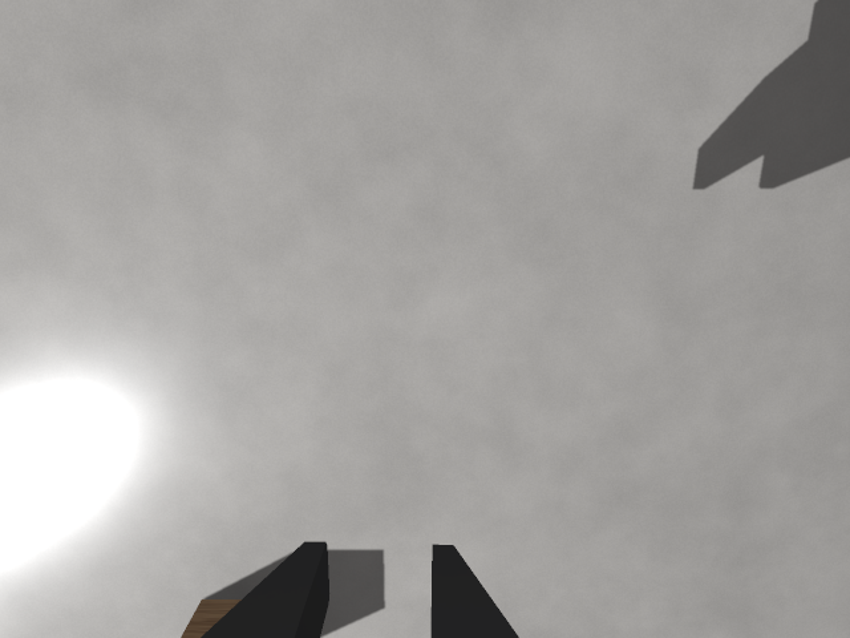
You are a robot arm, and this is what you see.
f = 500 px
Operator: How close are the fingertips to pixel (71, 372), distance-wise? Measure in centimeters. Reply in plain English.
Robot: Pixel (71, 372) lies roughly 18.4 cm from the fingertips.
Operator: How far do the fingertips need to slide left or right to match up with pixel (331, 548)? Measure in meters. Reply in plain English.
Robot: The off-center distance of pixel (331, 548) from the gripper centerline is 0.038 m left.
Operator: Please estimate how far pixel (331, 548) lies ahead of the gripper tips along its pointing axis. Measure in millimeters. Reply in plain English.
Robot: The fingertips would draw level with pixel (331, 548) after a forward move of 117 mm.
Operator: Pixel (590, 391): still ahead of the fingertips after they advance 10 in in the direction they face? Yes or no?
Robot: no
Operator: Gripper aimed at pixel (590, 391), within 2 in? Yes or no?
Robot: no
